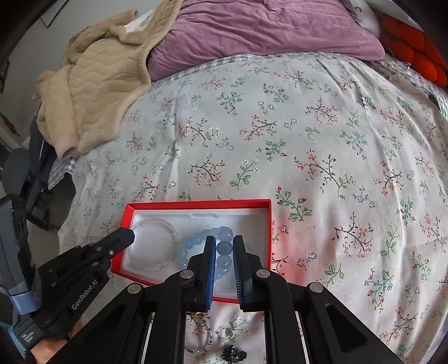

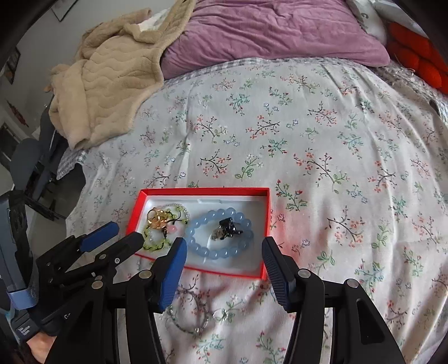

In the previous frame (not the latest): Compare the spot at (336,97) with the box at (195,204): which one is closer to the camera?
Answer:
box at (195,204)
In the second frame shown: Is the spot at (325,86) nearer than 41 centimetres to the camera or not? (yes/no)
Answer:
yes
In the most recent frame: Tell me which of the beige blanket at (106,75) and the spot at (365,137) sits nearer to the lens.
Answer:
spot at (365,137)
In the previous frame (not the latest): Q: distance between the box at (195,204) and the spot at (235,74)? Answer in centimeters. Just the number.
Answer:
29.1
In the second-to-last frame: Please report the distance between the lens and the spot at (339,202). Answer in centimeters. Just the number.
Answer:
17.5
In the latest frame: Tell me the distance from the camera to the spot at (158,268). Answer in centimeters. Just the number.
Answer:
8.0
